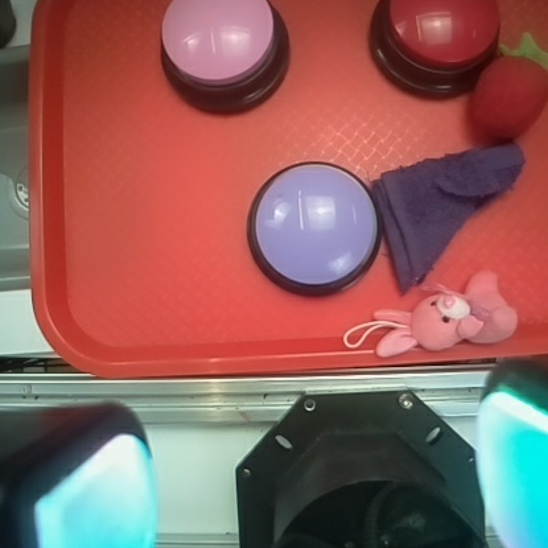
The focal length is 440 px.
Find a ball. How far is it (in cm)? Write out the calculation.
Position in the image: (509, 98)
Edges: (476, 83), (539, 114)
Size in the image = √((539 − 476)² + (114 − 83)²) = 70 px
True size ≈ 4.4 cm
Depth = focal length × true size ÷ size in the image = 440 × 4.4 ÷ 70 = 27.7 cm
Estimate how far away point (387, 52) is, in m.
0.281
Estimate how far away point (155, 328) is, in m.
0.291
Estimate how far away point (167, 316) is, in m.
0.291
